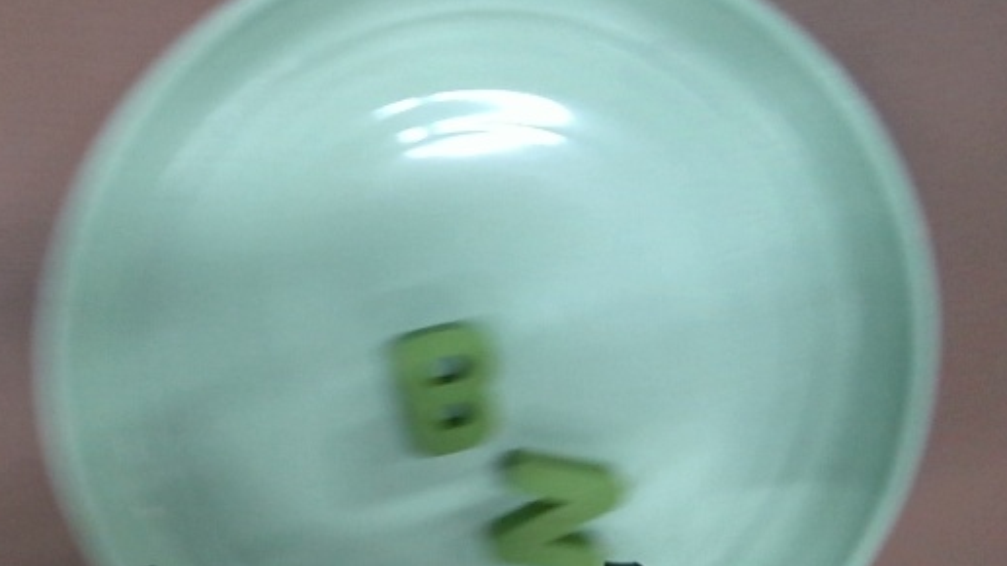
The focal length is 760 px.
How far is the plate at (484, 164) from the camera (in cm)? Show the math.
Actual span ~ 19.6 cm
Edges: (80, 542), (887, 139)
Span in the image = sqrt((887 - 80)**2 + (542 - 139)**2) = 902 px
Distance = focal length * actual span / span in the image = 760 * 19.6 / 902 = 16.5 cm
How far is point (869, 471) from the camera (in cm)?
17.5
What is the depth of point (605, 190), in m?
0.178
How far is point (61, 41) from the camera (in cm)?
17.3
